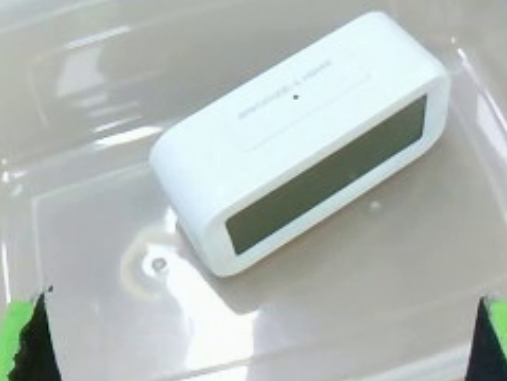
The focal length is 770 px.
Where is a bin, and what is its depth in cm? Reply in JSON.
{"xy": [34, 274], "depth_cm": 37.7}
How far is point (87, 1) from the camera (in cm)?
34.8
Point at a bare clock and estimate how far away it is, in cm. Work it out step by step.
Location: (303, 136)
Edge pixels: (178, 216), (437, 60)
Apparent size = sqrt((437 - 178)^2 + (216 - 60)^2) = 302 px
Physical size ≈ 13.2 cm
Depth = focal length * physical size / apparent size = 770 * 13.2 / 302 = 33.7 cm
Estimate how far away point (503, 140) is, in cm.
38.1
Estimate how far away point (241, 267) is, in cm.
35.3
